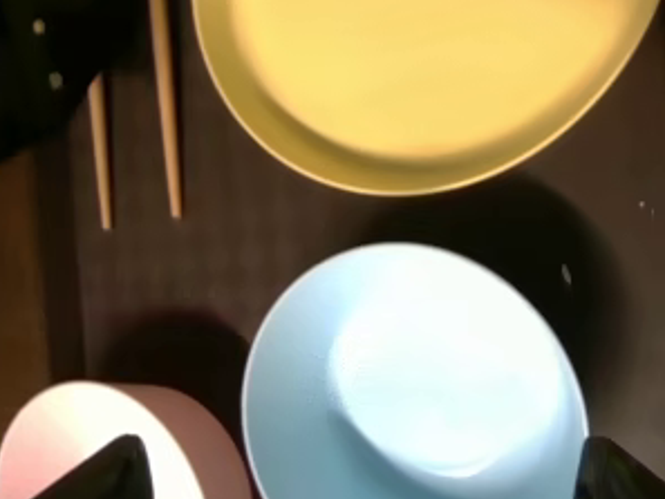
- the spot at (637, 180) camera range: 9.6in
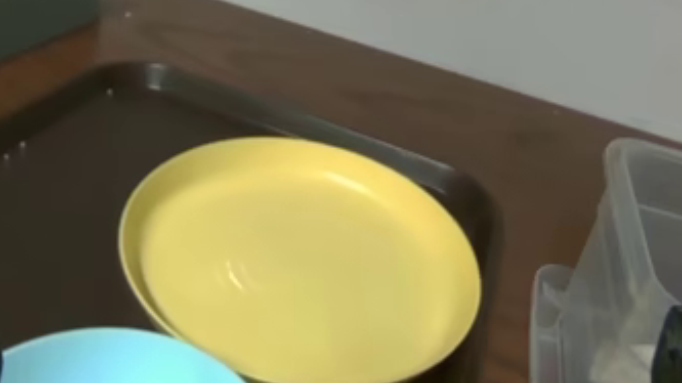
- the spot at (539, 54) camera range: 22.9in
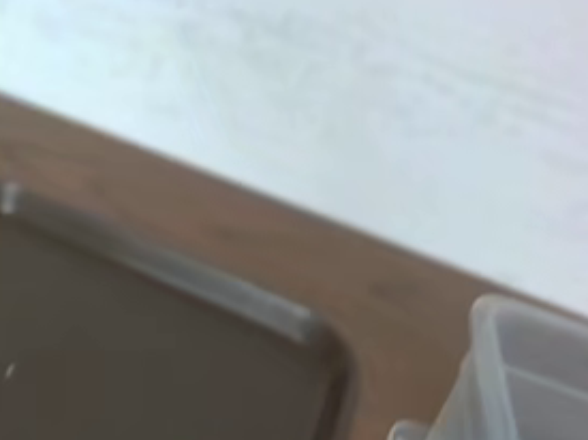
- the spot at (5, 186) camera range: 18.2in
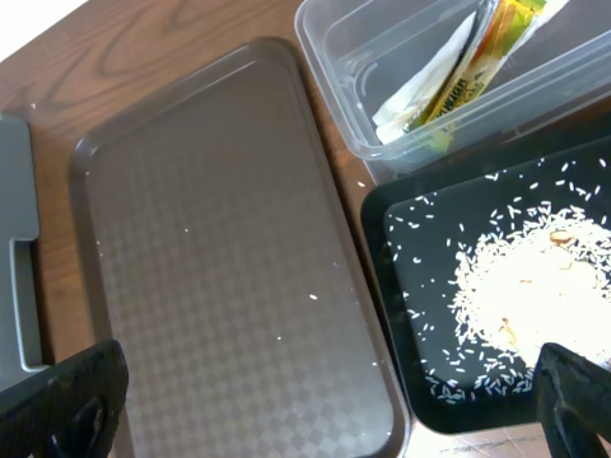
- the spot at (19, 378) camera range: 17.4in
